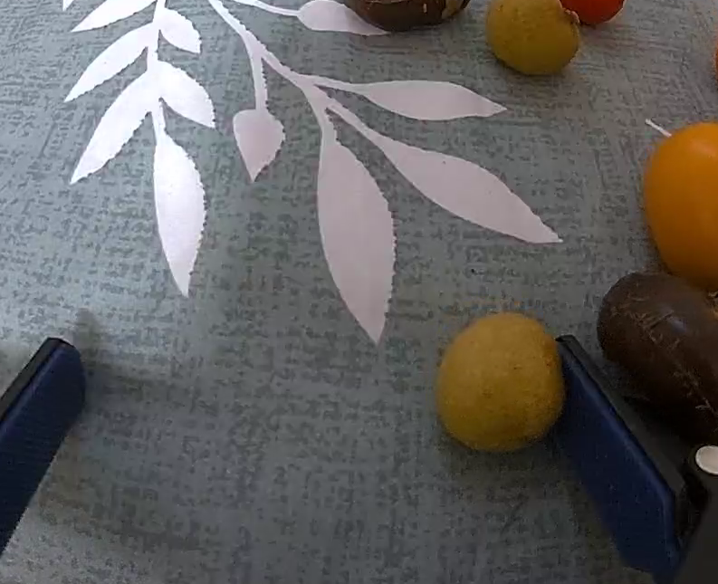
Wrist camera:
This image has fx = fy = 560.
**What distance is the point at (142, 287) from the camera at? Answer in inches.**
4.7 in

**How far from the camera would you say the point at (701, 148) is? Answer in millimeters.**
108 mm

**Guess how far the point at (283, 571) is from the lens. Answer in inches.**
3.8 in

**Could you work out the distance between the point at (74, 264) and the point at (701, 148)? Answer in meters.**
0.150 m

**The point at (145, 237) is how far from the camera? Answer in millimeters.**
125 mm

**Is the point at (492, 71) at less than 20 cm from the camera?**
yes

